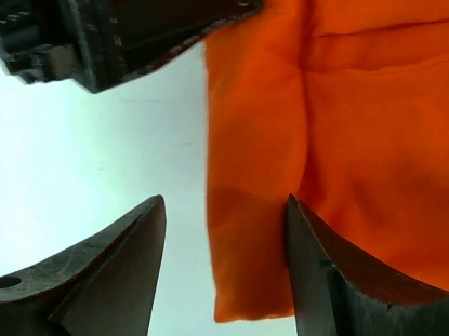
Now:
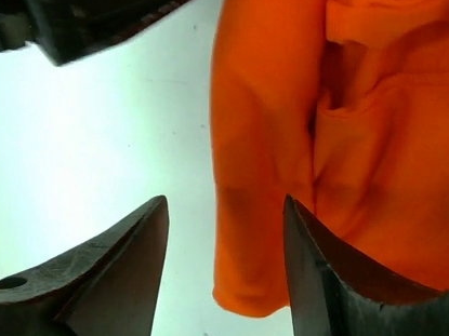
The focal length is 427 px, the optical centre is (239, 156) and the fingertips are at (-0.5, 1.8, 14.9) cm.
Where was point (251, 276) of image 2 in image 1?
[249, 279]
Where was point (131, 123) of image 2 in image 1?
[103, 146]
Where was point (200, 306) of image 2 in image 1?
[183, 328]
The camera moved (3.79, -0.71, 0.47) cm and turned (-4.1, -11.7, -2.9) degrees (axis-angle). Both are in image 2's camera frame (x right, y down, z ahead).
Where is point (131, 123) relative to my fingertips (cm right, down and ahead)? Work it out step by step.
In image 1: (103, 146)
Lens distortion: small
With the camera's turn undone = (103, 146) rotated by (4.1, 11.7, 2.9) degrees = (195, 112)
Shift in x = 195 - 131 = 64 px
Pixels from centre = 195 - 239 = -44 px
Depth = (focal length · move right - pixels from centre · move ahead) / shift = (427 · 3.79 - (-44) · 0.47) / 64 = (1618.33 - (-20.68)) / 64 = 1639.01 / 64 = 25.6 cm
Right of the camera = (x - centre x) · depth / focal length = (131 - 239) · 25.6 / 427 = -6.5 cm
Down from the camera = (y - centre y) · depth / focal length = (123 - 156) · 25.6 / 427 = -2.0 cm
Offset = (right, down, depth) - fingertips = (-6.5, -2.0, 25.6) - (-0.5, 1.8, 14.9) = (-6.0, -3.8, 10.7) cm
Between the fingers? no
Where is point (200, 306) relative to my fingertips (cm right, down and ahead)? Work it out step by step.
In image 1: (183, 328)
Lens distortion: small
With the camera's turn undone = (183, 328) rotated by (4.1, 11.7, 2.9) degrees = (263, 291)
Shift in x = 263 - 200 = 63 px
Pixels from centre = 263 - 239 = 24 px
Depth = (focal length · move right - pixels from centre · move ahead) / shift = (427 · 3.79 - 24 · 0.47) / 63 = (1618.33 - 11.28) / 63 = 1607.05 / 63 = 25.5 cm
Right of the camera = (x - centre x) · depth / focal length = (200 - 239) · 25.5 / 427 = -2.3 cm
Down from the camera = (y - centre y) · depth / focal length = (306 - 156) · 25.5 / 427 = 9.0 cm
Offset = (right, down, depth) - fingertips = (-2.3, 9.0, 25.5) - (-0.5, 1.8, 14.9) = (-1.8, 7.2, 10.6) cm
Between the fingers? no
